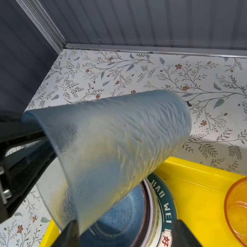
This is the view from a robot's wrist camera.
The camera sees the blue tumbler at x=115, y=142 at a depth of twelve centimetres.
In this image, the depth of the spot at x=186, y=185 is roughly thirty-seven centimetres.
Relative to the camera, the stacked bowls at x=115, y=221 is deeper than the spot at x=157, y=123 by sixteen centimetres.
